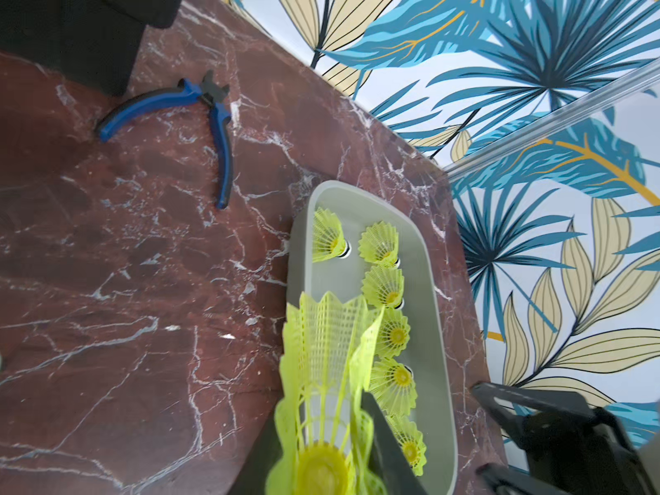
To fit around the neon yellow-green plastic shuttlecock at [380, 236], the fingers should spread 6 centimeters.
The distance between the lens and the neon yellow-green plastic shuttlecock at [380, 236] is 43 centimeters.
